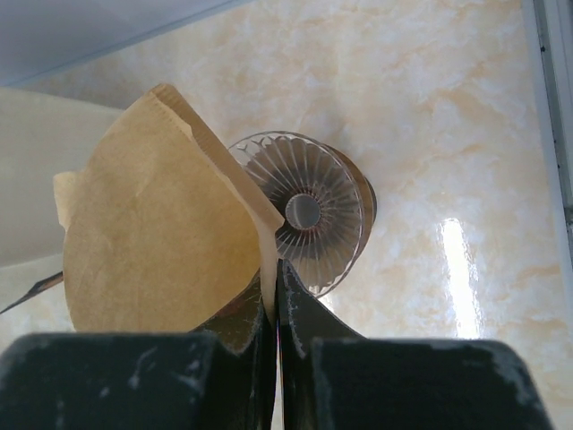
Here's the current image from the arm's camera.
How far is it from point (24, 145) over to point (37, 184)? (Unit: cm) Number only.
3.2
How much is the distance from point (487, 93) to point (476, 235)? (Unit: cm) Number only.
13.4
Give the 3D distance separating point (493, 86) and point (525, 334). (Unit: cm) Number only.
23.8
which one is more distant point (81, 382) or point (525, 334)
point (525, 334)
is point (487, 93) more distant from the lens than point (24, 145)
yes
